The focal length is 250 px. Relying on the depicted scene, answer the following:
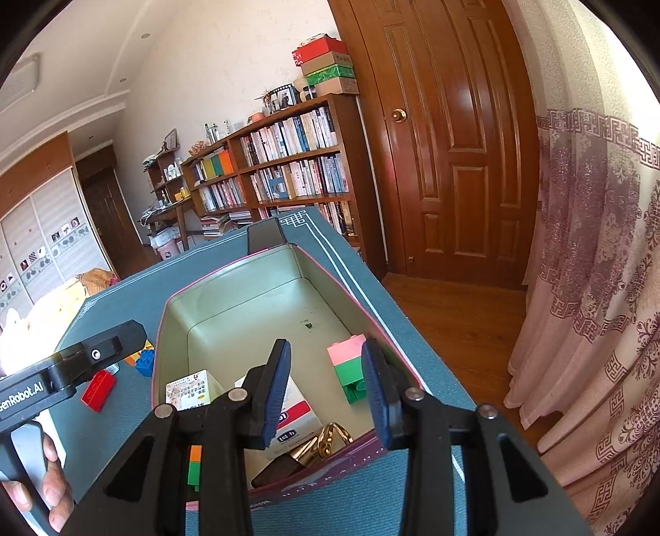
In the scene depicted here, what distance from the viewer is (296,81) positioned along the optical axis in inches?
40.05

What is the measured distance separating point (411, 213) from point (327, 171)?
1.601 ft

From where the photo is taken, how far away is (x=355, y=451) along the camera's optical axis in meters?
0.112

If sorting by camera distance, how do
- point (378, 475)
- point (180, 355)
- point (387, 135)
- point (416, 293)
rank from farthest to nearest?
point (416, 293)
point (387, 135)
point (180, 355)
point (378, 475)

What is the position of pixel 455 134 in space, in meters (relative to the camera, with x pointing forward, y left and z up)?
(0.890, -0.585, 0.664)

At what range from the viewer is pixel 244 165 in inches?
58.47

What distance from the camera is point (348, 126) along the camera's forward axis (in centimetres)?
103.8

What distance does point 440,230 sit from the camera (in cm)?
120.6

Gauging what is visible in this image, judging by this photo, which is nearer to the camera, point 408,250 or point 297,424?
point 297,424

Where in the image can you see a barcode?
(288,407)

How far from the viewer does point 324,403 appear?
18.6 centimetres

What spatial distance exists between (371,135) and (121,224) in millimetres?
5203

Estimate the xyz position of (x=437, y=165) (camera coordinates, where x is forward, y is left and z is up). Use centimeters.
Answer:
(102.8, -53.0, 55.1)

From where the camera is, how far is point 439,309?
1.178m

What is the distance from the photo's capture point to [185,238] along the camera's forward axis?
200.7 cm

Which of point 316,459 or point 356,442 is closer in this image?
point 356,442

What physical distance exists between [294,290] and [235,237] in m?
0.316

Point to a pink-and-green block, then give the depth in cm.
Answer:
[349, 364], 17.6 cm

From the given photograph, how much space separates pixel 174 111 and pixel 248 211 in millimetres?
1542
